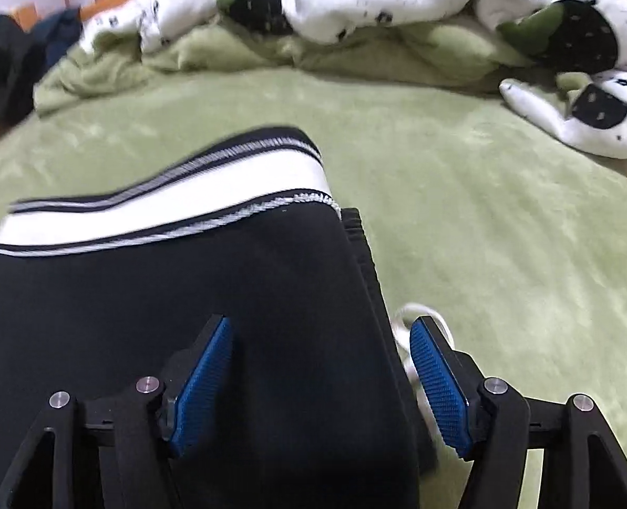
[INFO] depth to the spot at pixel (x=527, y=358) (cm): 16
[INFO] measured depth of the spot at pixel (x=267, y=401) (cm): 11
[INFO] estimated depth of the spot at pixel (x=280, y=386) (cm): 11
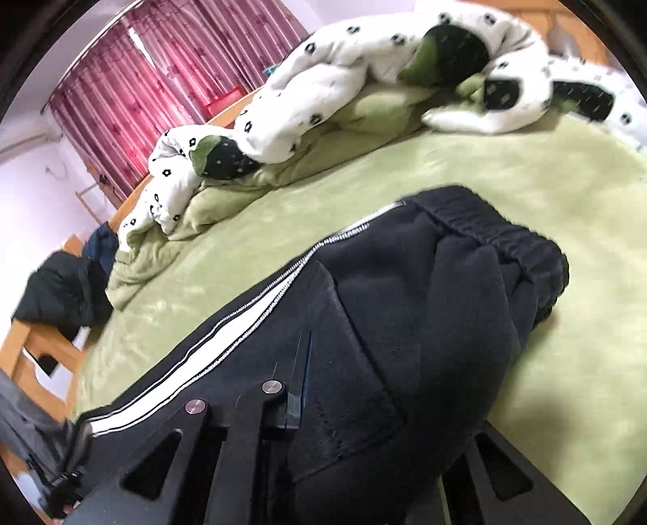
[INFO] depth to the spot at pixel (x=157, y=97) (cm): 135
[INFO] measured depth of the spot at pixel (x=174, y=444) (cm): 5
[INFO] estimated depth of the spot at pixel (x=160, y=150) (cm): 52
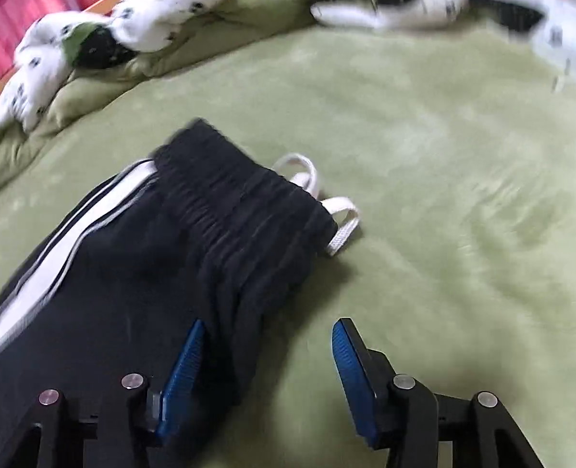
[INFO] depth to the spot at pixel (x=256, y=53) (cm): 43
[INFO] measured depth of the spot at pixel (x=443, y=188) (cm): 18
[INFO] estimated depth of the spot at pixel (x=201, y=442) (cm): 12
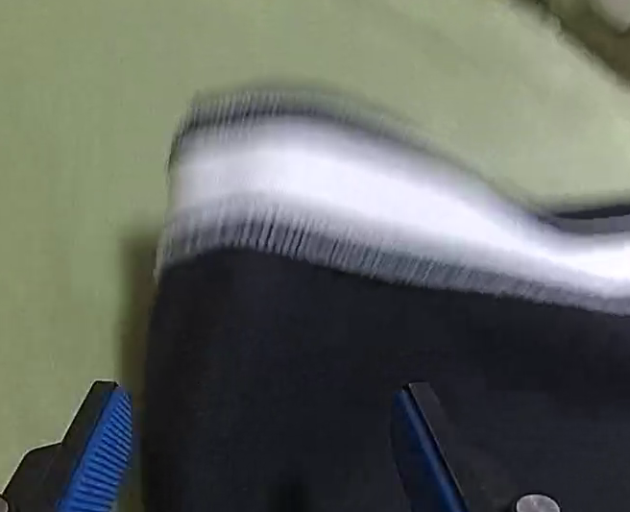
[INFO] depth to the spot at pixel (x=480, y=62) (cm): 48
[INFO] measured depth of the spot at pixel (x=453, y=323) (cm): 21
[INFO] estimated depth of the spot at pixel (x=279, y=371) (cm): 17
